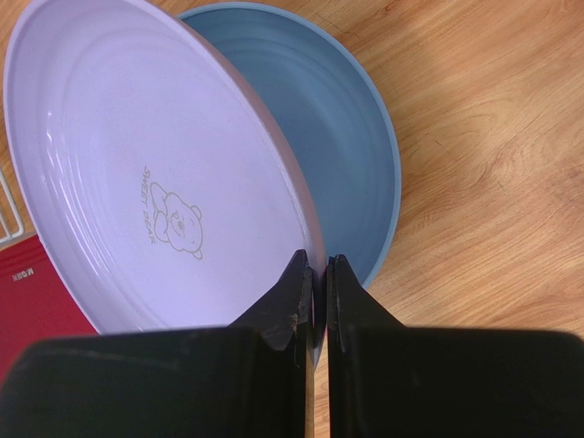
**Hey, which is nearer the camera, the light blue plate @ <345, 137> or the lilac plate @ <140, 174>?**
The lilac plate.

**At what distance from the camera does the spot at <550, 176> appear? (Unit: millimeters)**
About 192 millimeters.

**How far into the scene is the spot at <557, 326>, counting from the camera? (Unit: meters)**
About 0.203 meters.

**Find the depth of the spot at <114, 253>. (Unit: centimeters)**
About 22.1 centimeters.

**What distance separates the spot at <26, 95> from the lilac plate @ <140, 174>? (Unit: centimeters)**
About 6.5 centimeters.

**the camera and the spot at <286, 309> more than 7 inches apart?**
No.

